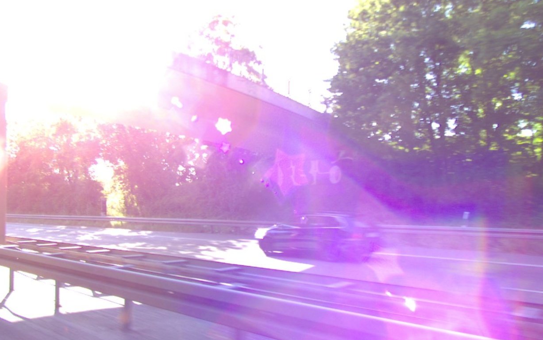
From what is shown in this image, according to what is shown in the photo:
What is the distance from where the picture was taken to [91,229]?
31796 millimetres

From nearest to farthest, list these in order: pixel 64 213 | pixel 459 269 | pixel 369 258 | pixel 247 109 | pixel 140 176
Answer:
pixel 459 269 < pixel 369 258 < pixel 247 109 < pixel 140 176 < pixel 64 213

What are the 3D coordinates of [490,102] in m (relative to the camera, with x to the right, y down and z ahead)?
(9.06, -2.70, 18.27)

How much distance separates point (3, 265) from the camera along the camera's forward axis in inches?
453

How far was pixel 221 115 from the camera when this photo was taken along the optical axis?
18.4 m

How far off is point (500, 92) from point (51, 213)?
4362cm

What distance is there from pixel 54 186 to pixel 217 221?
2896 cm

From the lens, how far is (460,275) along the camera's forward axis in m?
10.2

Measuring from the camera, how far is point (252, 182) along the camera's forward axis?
28600 millimetres

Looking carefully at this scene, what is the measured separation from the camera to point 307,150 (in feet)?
88.6

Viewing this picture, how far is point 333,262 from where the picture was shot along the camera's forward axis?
1281cm

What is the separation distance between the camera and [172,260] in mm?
13879

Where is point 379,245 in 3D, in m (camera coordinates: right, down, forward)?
(2.92, 1.99, 11.85)

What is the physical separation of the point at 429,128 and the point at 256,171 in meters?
16.7

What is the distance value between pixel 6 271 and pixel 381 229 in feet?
30.4

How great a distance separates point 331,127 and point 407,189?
4.77 m

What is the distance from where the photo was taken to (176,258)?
46.9 feet

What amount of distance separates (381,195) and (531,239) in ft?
26.0

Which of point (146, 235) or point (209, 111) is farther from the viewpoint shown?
point (146, 235)

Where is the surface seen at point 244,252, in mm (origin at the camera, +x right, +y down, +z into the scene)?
(-960, 2878, 15755)

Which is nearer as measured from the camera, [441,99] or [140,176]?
[441,99]

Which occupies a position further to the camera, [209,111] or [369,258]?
[209,111]

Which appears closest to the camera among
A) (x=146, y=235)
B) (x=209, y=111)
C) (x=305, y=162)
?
(x=209, y=111)
